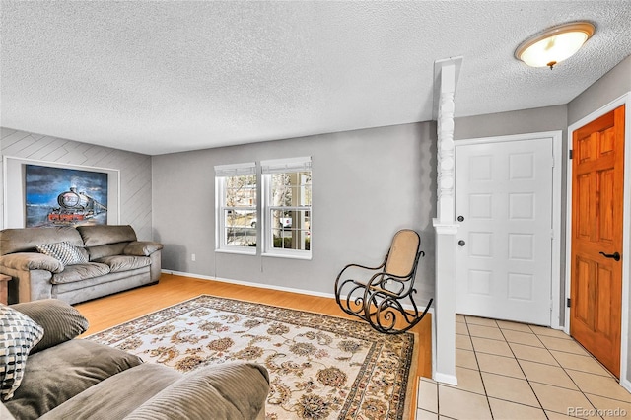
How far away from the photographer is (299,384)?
6.42ft

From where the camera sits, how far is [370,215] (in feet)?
12.0

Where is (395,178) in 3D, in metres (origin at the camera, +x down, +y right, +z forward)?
(-0.40, 1.02, 3.52)

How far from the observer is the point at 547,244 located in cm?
286

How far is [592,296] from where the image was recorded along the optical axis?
240 centimetres

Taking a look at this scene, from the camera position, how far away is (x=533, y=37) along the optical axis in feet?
5.69

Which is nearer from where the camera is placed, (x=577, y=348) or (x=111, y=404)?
(x=111, y=404)

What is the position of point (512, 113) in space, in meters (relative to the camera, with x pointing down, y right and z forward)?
(-1.04, 2.13, 2.99)

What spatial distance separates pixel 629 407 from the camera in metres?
1.74

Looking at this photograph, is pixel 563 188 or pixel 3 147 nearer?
pixel 563 188

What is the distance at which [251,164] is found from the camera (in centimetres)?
446

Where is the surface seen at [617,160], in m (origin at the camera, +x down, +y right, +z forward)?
(-0.37, 2.22, 2.03)

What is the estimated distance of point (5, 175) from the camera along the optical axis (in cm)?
360

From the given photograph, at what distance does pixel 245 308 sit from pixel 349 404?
1984mm

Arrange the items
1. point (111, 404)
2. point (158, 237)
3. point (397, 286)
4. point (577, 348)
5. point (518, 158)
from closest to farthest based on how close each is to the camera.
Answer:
point (111, 404), point (577, 348), point (518, 158), point (397, 286), point (158, 237)

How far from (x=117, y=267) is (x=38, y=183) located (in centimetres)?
162

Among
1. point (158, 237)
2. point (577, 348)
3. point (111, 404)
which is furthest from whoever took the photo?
point (158, 237)

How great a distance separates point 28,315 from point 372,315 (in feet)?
8.50

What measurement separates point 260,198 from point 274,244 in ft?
2.49

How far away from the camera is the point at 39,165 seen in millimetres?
3916

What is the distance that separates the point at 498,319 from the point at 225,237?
411cm

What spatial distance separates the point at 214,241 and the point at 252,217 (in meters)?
0.84
